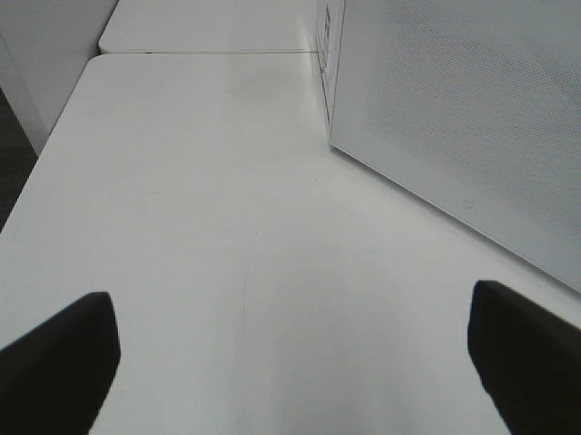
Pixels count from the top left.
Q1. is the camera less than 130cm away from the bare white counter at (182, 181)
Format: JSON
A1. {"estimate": true}

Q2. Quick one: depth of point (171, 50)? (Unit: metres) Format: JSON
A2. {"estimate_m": 0.701}

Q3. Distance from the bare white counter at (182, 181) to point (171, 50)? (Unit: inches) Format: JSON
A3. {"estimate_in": 11.6}

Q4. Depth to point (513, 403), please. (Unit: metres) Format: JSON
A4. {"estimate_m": 0.102}

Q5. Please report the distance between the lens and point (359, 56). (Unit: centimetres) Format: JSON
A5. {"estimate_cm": 43.7}

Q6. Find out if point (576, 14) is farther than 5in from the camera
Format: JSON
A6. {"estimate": true}

